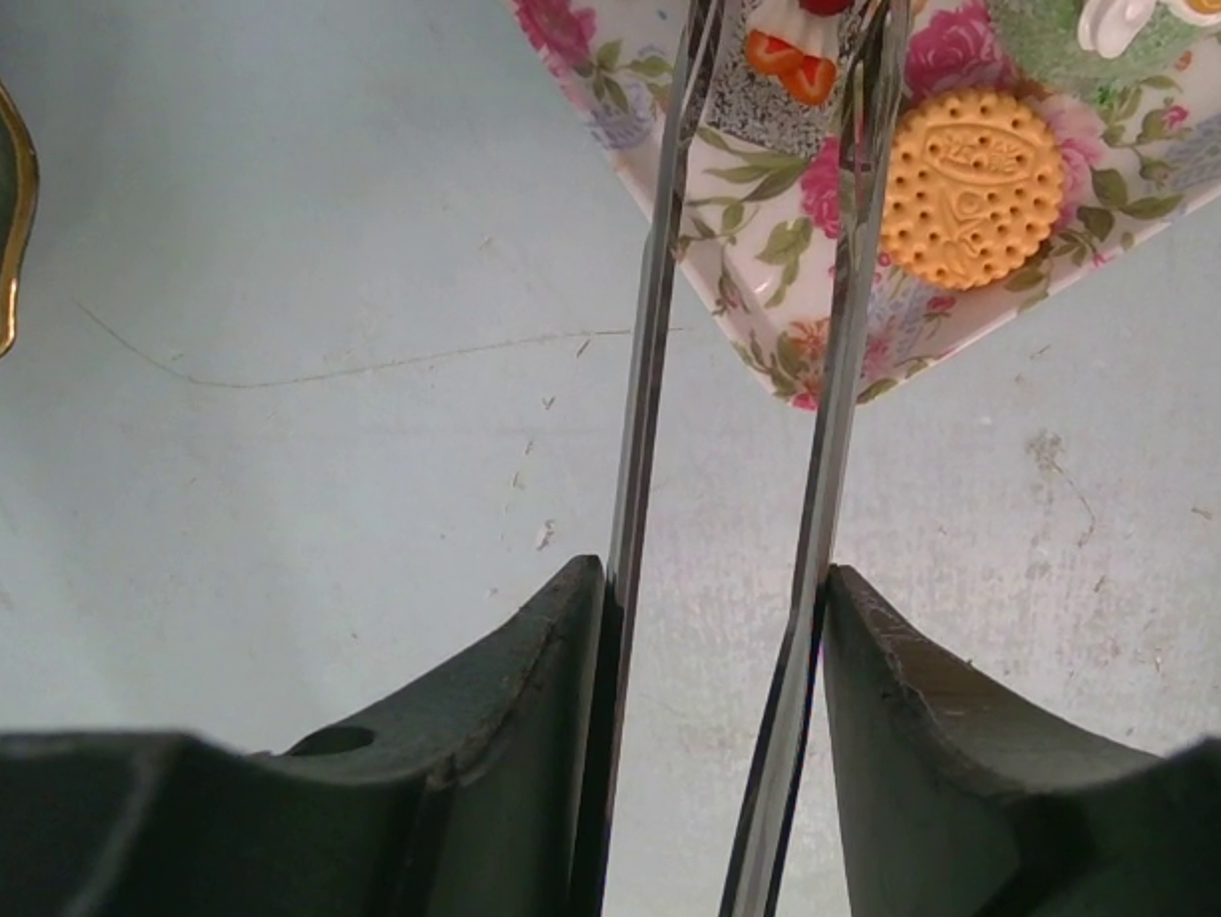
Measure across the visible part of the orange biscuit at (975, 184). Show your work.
True span ≈ 4.8 cm
Edge pixels: (963, 292), (986, 88)
Span in pixels = sqrt((986 - 963)^2 + (292 - 88)^2) = 205 px
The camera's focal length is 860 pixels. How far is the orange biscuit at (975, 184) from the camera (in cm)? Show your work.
Depth = focal length * true span / span in pixels = 860 * 4.8 / 205 = 20.1 cm
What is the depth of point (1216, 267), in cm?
23.2
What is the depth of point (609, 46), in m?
0.207
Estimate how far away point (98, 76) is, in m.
0.211
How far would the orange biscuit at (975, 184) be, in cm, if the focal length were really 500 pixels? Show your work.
Depth = focal length * true span / span in pixels = 500 * 4.8 / 205 = 11.7 cm
